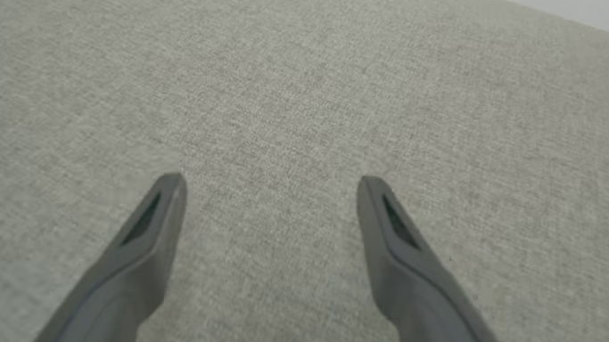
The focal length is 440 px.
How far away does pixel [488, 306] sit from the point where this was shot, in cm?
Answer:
About 12.2cm
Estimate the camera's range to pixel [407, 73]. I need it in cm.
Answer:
About 18.5cm
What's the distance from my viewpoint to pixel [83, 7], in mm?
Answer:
About 203mm
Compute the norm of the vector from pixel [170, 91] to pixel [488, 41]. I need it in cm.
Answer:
About 14.8cm
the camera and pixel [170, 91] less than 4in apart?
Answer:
No
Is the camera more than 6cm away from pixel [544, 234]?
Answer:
Yes
